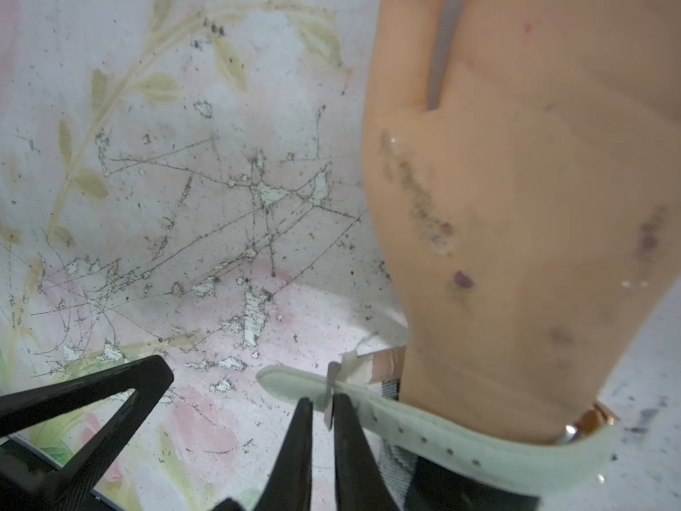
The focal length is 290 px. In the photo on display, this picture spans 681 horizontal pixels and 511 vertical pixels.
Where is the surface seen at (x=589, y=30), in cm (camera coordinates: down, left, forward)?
(-4.8, -5.7, 6.9)

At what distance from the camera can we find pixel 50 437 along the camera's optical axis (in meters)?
0.261

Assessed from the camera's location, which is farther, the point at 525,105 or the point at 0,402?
the point at 0,402

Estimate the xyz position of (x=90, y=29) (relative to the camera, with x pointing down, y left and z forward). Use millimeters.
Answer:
(-110, 131, 137)

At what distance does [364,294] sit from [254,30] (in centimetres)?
11.6

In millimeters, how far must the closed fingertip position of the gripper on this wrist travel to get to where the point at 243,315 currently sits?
78

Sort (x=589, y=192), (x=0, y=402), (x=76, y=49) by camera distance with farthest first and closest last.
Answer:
1. (x=76, y=49)
2. (x=0, y=402)
3. (x=589, y=192)

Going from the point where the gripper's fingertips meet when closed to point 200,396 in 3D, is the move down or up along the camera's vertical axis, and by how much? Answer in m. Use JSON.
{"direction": "down", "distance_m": 0.036}

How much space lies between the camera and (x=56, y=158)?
0.167m

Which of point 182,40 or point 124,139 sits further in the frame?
point 124,139

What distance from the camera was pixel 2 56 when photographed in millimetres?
159

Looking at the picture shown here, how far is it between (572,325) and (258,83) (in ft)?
0.439

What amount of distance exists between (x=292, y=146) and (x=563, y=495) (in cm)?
18.0

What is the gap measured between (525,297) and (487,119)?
0.138ft

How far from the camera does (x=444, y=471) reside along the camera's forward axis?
8.7cm

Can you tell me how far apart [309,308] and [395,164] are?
0.281 ft

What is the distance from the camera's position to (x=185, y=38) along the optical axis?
0.410 ft

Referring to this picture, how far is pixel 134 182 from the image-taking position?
0.154 m

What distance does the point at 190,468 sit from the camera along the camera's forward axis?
20.4 centimetres

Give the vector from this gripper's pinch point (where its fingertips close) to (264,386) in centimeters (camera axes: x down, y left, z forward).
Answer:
(-0.3, 2.2, 1.1)

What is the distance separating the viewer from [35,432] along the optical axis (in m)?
0.270

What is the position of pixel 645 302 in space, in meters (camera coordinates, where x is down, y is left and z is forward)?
(0.010, -0.069, 0.070)

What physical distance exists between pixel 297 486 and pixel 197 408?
0.521 ft

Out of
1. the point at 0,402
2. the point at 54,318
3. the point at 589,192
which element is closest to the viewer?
the point at 589,192

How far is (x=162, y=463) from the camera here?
0.213 metres

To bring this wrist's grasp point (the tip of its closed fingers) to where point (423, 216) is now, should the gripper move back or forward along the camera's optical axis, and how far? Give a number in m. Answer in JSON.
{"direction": "back", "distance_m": 0.019}
